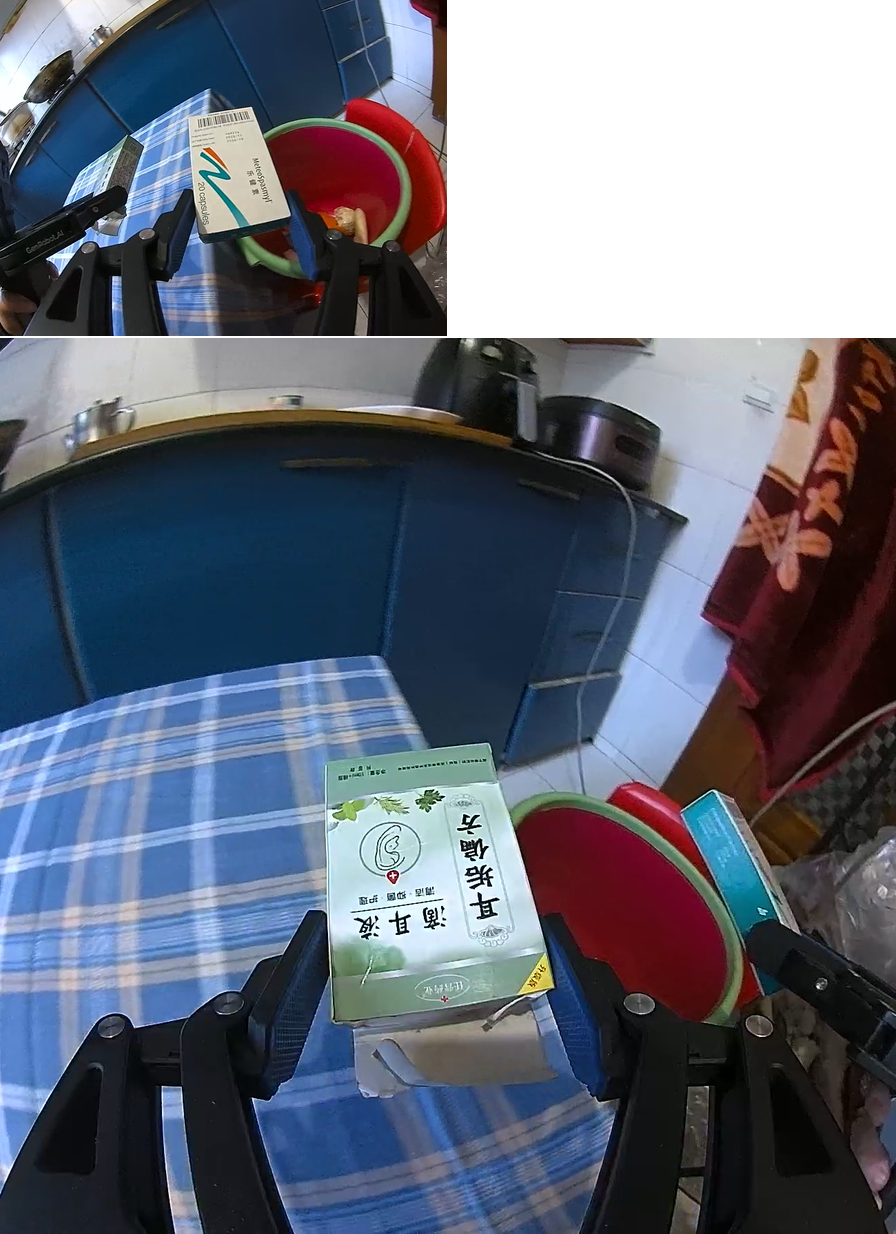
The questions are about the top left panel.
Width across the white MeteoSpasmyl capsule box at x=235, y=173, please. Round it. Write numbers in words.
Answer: two inches
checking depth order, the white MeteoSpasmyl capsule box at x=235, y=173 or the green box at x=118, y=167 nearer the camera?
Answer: the white MeteoSpasmyl capsule box
